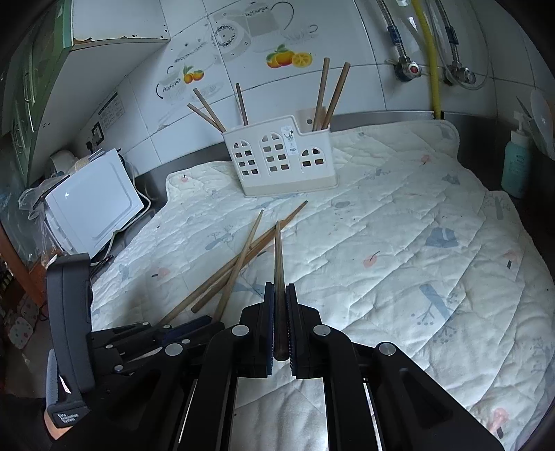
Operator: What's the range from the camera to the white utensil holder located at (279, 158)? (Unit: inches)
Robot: roughly 14.0in
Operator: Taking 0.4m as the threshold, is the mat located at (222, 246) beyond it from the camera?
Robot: no
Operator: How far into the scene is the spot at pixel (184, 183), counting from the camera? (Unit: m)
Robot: roughly 0.567m
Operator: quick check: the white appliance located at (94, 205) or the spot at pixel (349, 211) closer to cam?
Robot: the spot at pixel (349, 211)
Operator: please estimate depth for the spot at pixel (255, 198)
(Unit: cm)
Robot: roughly 41.9cm
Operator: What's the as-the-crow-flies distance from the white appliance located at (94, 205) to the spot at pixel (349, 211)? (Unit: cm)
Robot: roughly 66.6cm
